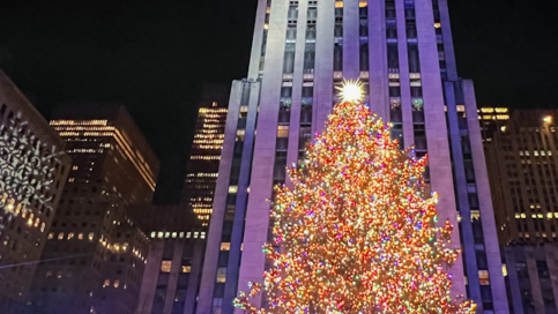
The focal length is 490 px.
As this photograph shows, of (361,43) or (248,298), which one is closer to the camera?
(248,298)

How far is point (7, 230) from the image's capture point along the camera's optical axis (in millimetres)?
81317

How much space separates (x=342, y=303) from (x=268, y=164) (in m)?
23.4

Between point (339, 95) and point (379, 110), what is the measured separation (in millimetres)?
4325

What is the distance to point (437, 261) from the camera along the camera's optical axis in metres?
21.0

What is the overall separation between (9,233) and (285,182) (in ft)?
197

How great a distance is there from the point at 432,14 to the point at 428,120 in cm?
1314

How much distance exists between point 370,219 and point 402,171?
341 centimetres

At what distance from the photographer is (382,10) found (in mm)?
49747

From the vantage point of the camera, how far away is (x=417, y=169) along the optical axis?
23151 millimetres

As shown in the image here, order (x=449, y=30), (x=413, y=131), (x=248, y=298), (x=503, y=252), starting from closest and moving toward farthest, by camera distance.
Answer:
(x=248, y=298)
(x=413, y=131)
(x=449, y=30)
(x=503, y=252)

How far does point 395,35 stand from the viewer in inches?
1904

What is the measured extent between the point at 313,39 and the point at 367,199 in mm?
31428

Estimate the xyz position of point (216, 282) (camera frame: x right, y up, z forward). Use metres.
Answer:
(-4.71, -9.79, 38.59)

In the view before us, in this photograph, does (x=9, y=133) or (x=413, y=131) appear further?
(x=9, y=133)

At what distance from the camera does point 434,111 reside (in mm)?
42272

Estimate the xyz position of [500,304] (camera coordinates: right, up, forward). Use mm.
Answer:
(16481, -10895, 34302)

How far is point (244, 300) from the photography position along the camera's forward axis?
2638cm

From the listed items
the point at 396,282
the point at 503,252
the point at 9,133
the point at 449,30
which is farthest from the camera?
the point at 9,133

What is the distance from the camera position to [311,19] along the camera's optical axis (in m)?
50.7

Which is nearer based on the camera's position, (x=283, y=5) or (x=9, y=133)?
(x=283, y=5)

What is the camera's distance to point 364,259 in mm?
19300

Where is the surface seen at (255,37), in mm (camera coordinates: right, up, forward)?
(-2119, 12221, 51580)
